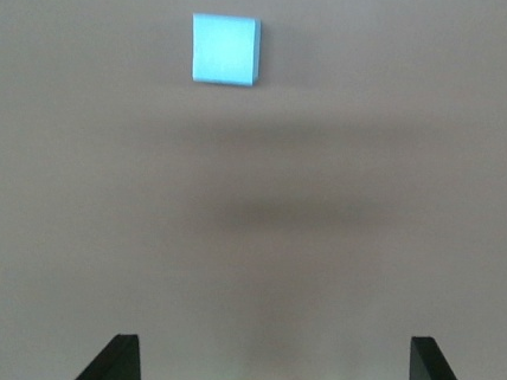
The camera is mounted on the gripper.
shift to point the fingers at the small sky-blue matte cube near (x=226, y=42) ... Left by 0.07 meters, up by 0.16 meters.
